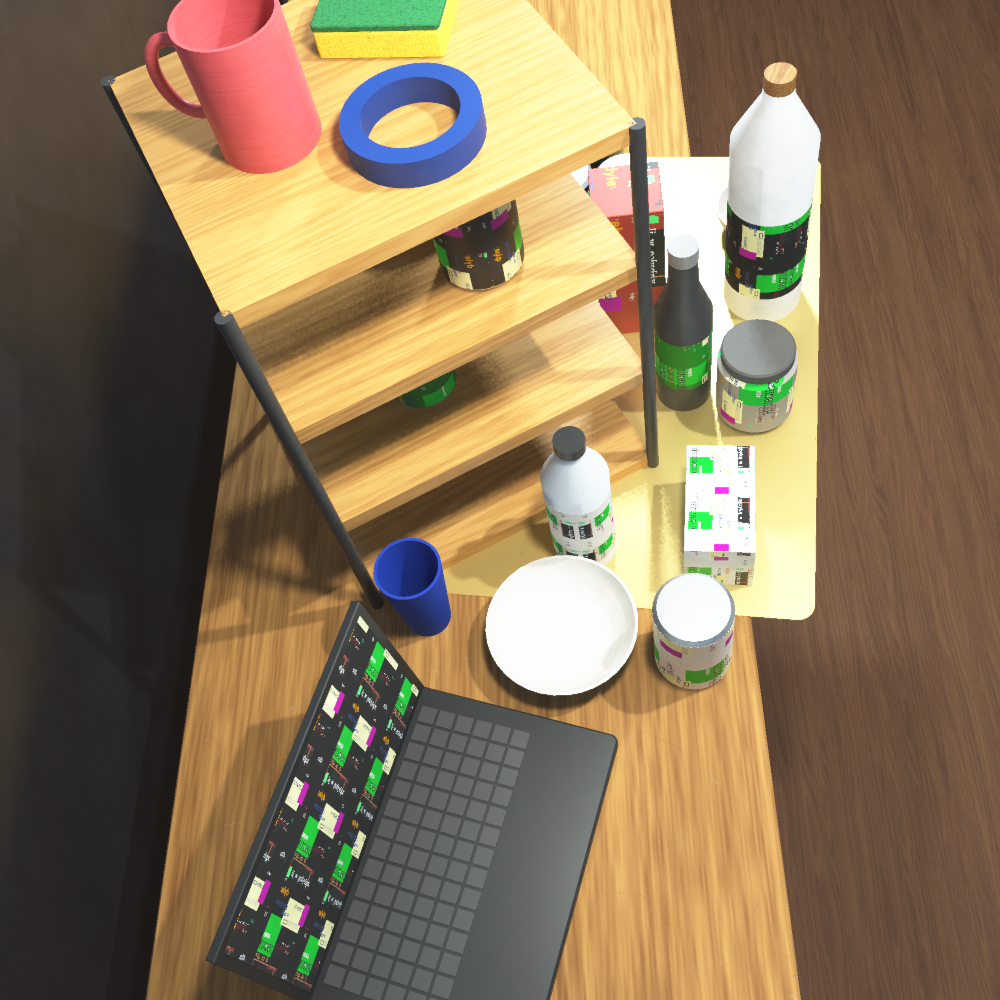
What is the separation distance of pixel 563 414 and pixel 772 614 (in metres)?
0.288

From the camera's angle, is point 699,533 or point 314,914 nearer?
point 314,914

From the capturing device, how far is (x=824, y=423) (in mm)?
2090

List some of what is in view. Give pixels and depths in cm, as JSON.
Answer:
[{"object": "mug", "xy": [241, 80], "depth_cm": 79.2}, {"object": "bottle", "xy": [578, 498], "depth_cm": 105.4}]

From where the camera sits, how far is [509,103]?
2.839 feet

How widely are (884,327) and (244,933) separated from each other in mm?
1739

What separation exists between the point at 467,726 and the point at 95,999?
455mm

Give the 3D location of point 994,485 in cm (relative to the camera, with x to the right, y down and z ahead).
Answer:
(86.1, -2.5, 197.8)

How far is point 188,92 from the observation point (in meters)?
0.926

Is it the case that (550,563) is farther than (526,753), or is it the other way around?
(550,563)

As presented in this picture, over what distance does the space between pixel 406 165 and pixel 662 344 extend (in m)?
0.438

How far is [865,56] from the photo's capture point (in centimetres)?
256.6

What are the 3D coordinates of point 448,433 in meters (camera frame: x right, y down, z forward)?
(-0.049, -0.063, 1.084)

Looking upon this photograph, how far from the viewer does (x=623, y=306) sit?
4.215 feet

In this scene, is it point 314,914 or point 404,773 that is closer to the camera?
point 314,914

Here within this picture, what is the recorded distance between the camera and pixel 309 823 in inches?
37.16

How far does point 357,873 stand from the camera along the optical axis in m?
1.039

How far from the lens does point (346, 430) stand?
43.43 inches
